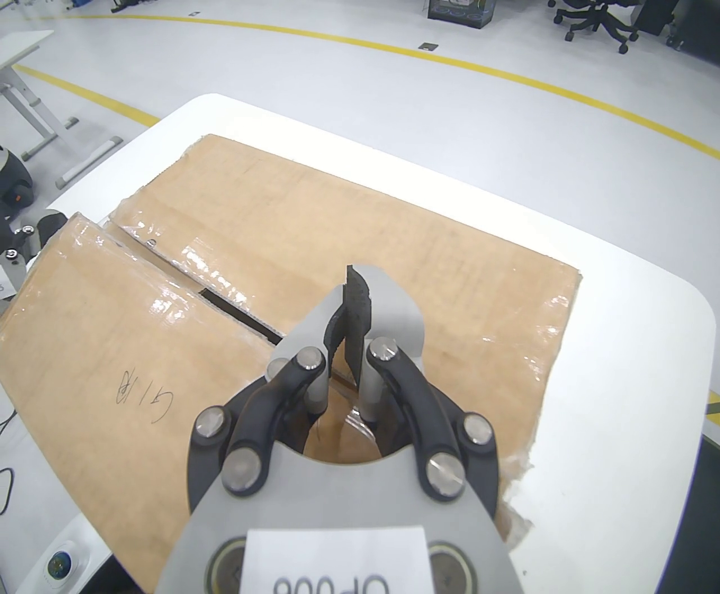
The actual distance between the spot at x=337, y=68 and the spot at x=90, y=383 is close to 87 inches.
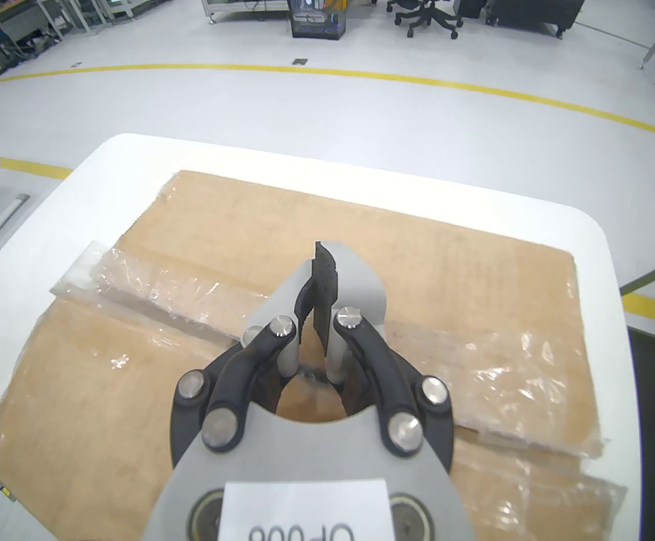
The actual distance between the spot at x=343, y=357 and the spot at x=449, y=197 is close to 15 inches.
